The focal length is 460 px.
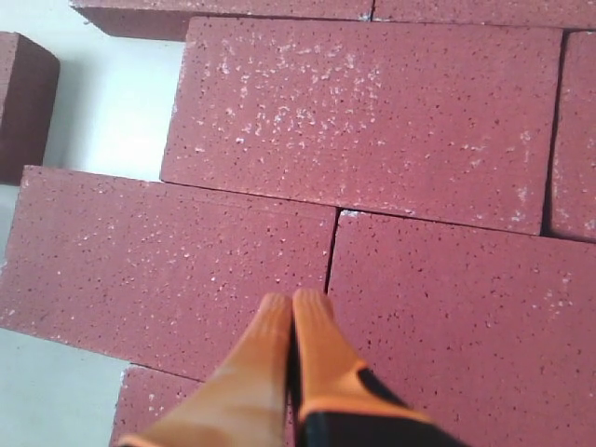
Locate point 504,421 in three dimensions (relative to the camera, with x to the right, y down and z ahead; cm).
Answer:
(10.9, 11.5, 24.4)

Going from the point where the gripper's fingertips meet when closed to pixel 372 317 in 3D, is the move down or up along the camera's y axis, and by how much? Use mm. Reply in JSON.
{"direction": "down", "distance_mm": 35}

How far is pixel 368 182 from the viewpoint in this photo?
0.28m

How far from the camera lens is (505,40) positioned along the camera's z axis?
271mm

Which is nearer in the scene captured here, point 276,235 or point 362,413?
point 362,413

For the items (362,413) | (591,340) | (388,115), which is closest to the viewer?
(362,413)

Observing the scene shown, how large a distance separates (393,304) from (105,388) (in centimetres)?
23.9

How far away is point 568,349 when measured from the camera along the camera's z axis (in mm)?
241

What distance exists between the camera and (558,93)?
26.0 cm

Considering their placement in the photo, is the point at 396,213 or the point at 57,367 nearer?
the point at 396,213

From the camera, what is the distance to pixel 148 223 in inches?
12.47

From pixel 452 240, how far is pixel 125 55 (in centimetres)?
30.5

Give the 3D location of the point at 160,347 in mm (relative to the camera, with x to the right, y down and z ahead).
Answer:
(-89, 95, 301)

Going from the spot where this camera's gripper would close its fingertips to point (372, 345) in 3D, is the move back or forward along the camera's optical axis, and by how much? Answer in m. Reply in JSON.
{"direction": "forward", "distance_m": 0.147}

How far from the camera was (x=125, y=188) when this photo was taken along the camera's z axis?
326 mm

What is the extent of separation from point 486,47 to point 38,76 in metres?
0.35

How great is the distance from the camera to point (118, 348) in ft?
1.01

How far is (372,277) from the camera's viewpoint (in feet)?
0.89

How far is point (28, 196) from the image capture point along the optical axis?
0.35 meters

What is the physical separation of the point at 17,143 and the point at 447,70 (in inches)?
13.11

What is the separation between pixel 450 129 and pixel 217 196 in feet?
0.50

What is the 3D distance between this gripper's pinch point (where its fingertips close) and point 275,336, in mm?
30

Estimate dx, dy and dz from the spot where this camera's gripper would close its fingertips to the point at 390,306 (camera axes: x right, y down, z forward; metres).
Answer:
(0.055, 0.029, 0.147)

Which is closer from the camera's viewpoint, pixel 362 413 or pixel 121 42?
pixel 362 413

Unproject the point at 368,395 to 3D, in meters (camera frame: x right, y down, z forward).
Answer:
(0.011, 0.030, 0.072)

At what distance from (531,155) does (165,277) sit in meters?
0.24

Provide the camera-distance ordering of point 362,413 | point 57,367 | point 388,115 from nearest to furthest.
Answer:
point 362,413 < point 388,115 < point 57,367
